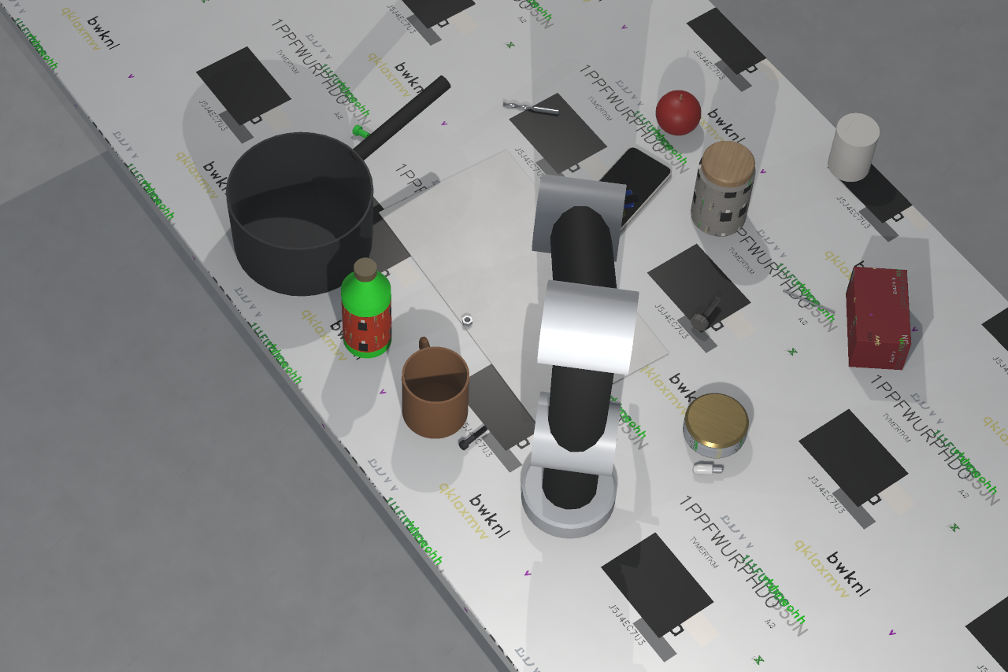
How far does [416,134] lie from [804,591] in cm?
88.9

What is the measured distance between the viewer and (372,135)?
3.046 meters

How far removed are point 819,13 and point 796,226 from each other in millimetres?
1334

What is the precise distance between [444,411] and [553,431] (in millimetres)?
230

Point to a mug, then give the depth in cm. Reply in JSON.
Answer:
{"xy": [435, 391], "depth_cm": 296.0}

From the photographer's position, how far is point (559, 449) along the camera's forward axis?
2703mm

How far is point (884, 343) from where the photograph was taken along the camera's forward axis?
9.698 ft

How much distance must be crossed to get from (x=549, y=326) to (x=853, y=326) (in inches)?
28.74

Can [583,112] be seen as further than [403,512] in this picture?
Yes

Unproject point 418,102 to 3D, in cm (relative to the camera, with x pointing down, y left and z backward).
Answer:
(-32.4, 11.9, -306.2)

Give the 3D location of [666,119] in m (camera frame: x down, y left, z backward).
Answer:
(-0.312, -0.234, -3.178)

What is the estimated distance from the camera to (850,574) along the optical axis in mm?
2836

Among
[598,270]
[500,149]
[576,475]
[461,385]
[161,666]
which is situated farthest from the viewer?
[161,666]

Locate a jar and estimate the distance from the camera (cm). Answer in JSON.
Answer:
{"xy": [723, 188], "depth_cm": 302.7}

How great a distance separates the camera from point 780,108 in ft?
10.672

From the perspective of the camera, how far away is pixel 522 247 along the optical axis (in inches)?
121.95

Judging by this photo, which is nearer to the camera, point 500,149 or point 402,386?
point 402,386

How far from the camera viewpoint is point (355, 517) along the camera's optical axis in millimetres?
3712

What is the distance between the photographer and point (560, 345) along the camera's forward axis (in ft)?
7.883
